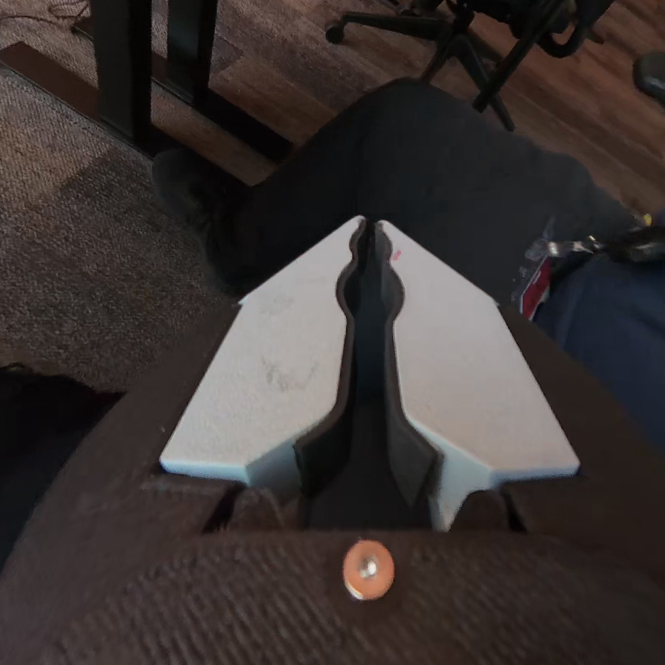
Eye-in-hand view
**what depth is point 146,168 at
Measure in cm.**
Approximately 92.3 cm

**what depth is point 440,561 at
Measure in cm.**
Approximately 5.4 cm

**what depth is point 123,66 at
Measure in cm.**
Approximately 74.4 cm

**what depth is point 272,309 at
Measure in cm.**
Approximately 9.6 cm

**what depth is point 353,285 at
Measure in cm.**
Approximately 10.7 cm

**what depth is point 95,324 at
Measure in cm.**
Approximately 79.0 cm

